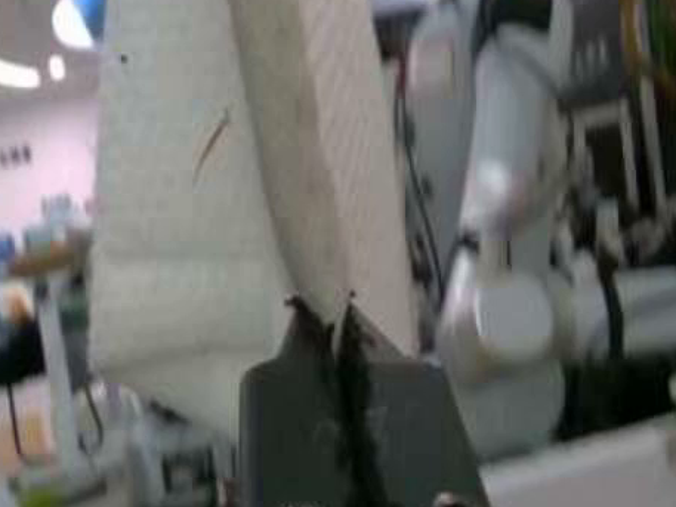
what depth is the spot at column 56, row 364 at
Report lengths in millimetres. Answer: 2591 mm
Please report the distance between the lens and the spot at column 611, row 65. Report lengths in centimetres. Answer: 250.8 cm
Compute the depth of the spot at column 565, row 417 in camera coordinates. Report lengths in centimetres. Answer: 107.3 cm
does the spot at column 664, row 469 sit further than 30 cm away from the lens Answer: yes
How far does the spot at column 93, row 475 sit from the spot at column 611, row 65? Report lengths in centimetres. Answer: 209.4 cm
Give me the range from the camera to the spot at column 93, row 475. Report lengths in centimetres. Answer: 254.6 cm
